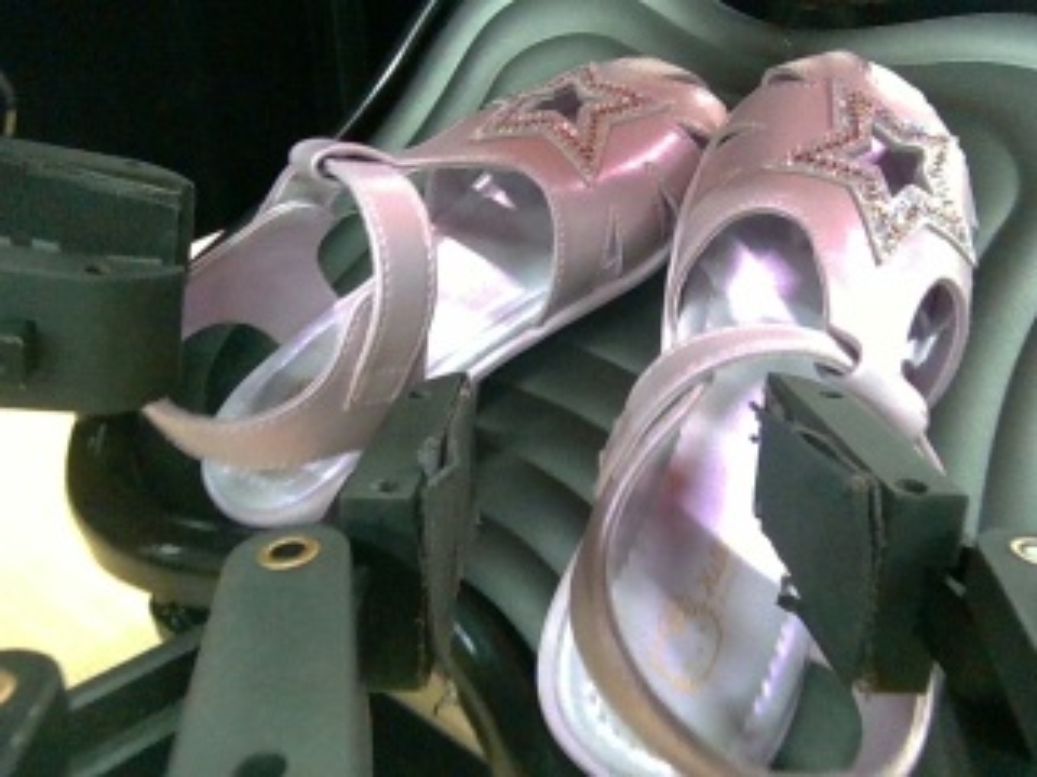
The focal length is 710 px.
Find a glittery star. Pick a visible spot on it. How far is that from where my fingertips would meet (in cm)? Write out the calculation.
Where the fingertips would meet: at (611, 428), depth: about 11.2 cm
Glittery star: at (879, 153), depth: about 14.9 cm
Ahead = object depth - fingertip depth = 14.9 - 11.2 = 3.7 cm
Right of the fingertips: about 6.0 cm
Down from the fingertips: about -5.6 cm
Straight-line distance = sqrt(ahead^2 + right^2 + down^2) = sqrt(3.7^2 + 6.0^2 + (-5.6)^2) = 9.0 cm
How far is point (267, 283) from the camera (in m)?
0.186
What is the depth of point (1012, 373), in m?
0.178
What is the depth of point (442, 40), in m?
0.285
